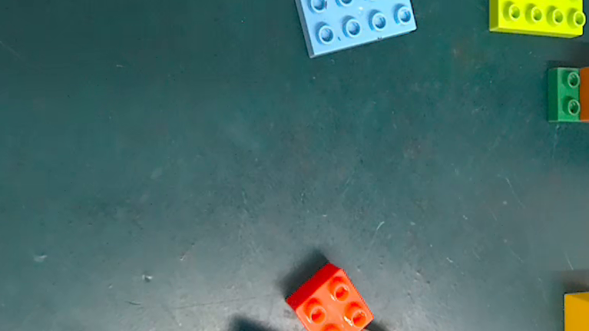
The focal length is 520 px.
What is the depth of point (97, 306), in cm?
24.4
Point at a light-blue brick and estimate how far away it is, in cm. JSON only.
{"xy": [353, 14], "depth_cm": 27.5}
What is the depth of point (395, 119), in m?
0.291
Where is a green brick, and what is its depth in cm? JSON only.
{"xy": [564, 81], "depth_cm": 31.5}
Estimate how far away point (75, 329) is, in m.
0.241
